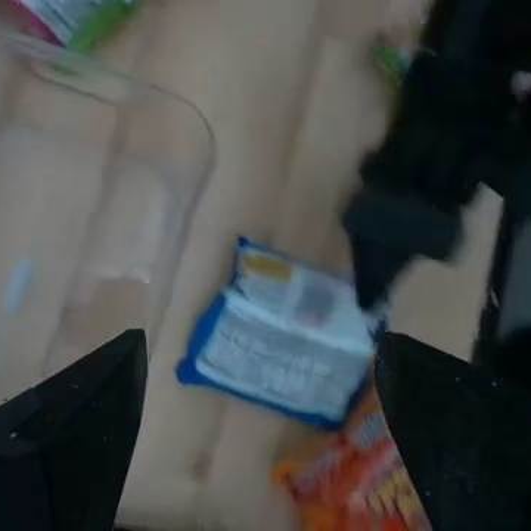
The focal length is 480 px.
<question>Before grasping the orange-red packet @ x=345, y=478, what lateral and vertical alignment move is needed (millimeters)? Answer in a sentence.</question>
<answer>You point straight at the orange-red packet @ x=345, y=478 after moving 79 millimeters to the right and 206 millimeters down.</answer>
<question>Should the jaws be shifted right to match up with the blue packet @ x=283, y=338?</question>
<answer>yep</answer>
<question>how far in front of the tool tip is the orange-red packet @ x=345, y=478, along the approach
Give it in millimeters. Answer in a sentence.</question>
<answer>To be level with the orange-red packet @ x=345, y=478, the gripper must still advance 178 millimeters.</answer>
<question>what is distance of the blue packet @ x=283, y=338 to the camera
Give it in millimeters. Answer in a sentence.</question>
<answer>Measured from the camera, the blue packet @ x=283, y=338 is 346 millimeters away.</answer>
